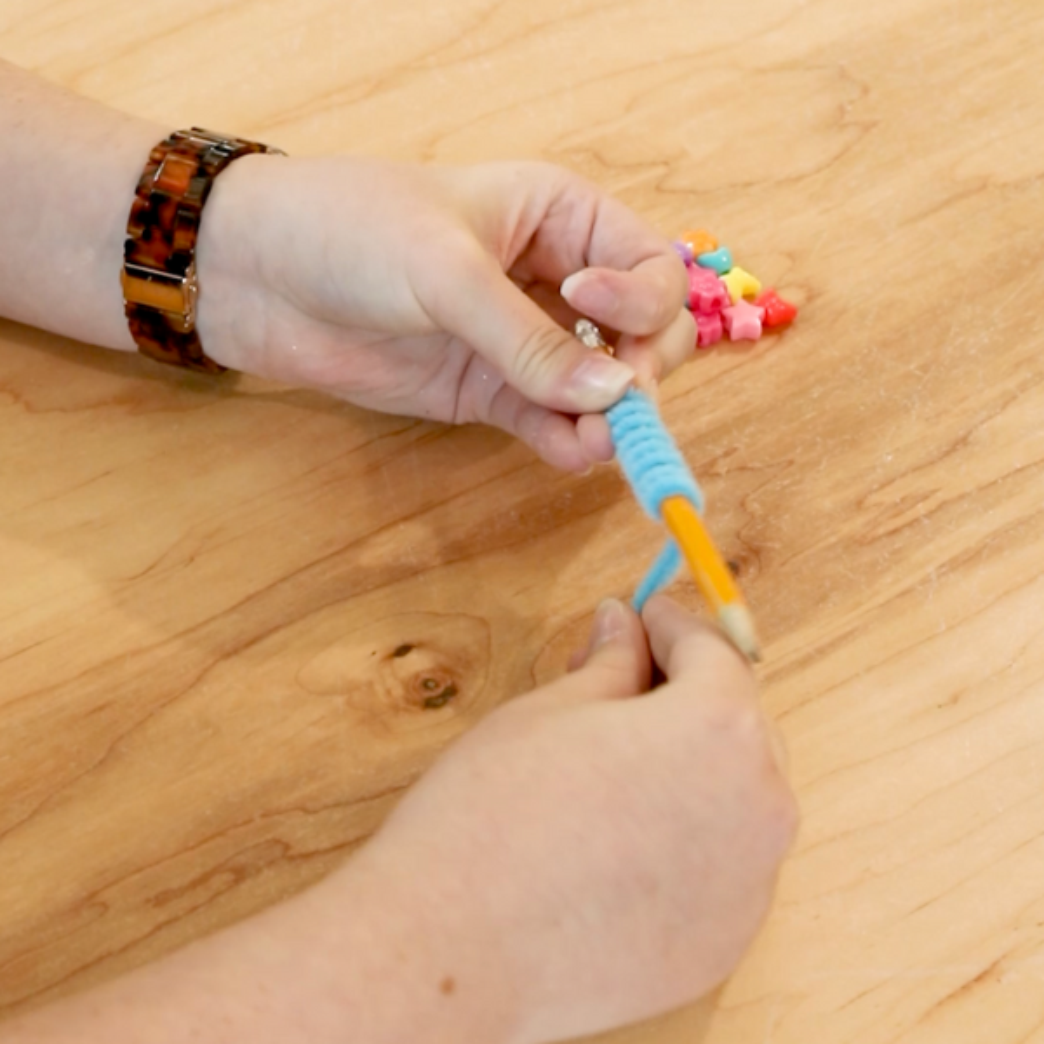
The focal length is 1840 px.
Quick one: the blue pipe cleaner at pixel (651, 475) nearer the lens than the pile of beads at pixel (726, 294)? yes
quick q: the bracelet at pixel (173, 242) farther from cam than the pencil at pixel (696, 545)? yes
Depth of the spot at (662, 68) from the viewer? approx. 60cm
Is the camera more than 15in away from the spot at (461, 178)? yes
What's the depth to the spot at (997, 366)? approx. 54cm
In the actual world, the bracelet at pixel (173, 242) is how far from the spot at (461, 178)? approx. 8cm
